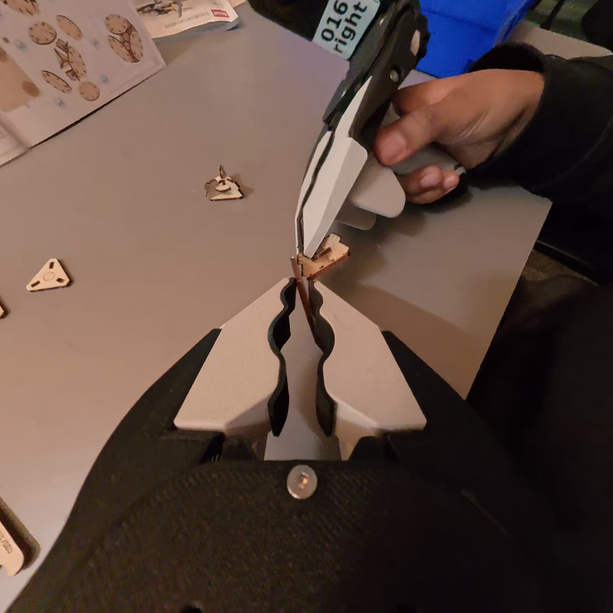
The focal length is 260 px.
the grey desk at column 185, row 109 camera range: 11.0 inches
depth to the spot at column 327, row 194: 5.5 inches
the spot at column 607, row 415 depth from viewpoint: 5.3 inches
the spot at column 7, row 318 depth: 7.3 inches
nearest pick (the spot at column 141, row 380, the spot at column 212, row 429): The spot at column 212, row 429
camera range to the spot at column 109, row 429: 6.3 inches
